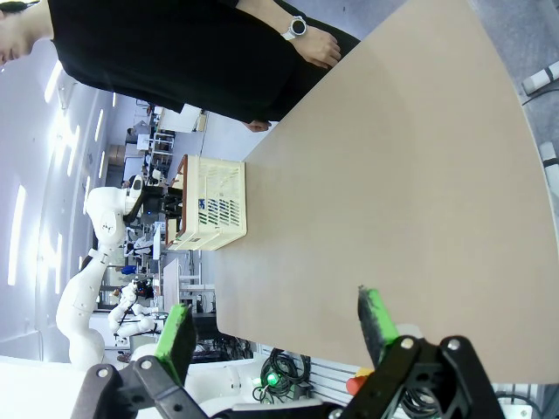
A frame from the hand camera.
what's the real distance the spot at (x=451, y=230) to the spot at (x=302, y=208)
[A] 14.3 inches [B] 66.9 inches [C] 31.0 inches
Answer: A
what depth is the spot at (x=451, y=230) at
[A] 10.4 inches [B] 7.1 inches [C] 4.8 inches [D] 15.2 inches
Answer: D
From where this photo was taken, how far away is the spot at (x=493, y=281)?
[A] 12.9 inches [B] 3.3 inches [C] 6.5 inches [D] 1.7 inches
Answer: A
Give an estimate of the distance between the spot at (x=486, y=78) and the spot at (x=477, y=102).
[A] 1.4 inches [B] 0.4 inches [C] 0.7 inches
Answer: A
